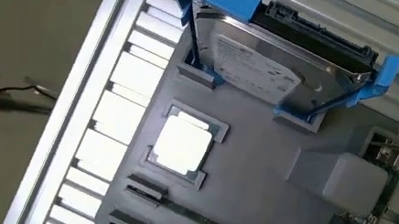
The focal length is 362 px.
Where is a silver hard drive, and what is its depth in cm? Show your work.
Location: (273, 69)
Edges: (197, 38), (345, 94)
Apparent span = √((345 − 197)² + (94 − 38)²) = 158 px
Physical span ≈ 9.8 cm
Depth = focal length × physical span / apparent span = 362 × 9.8 / 158 = 22.5 cm
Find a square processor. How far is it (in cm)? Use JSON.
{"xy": [184, 140], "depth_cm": 31.3}
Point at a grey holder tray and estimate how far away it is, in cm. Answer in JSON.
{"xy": [273, 179], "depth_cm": 32.7}
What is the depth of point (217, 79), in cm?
31.3
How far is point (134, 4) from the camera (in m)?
0.33
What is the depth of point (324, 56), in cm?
17.7
